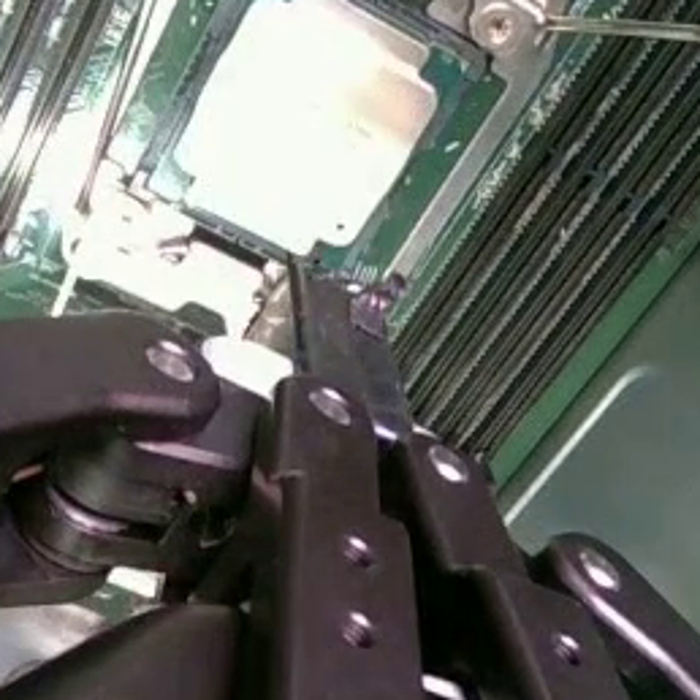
[request] Do you know how wide the cpu is, in cm?
[reply] 4.3 centimetres
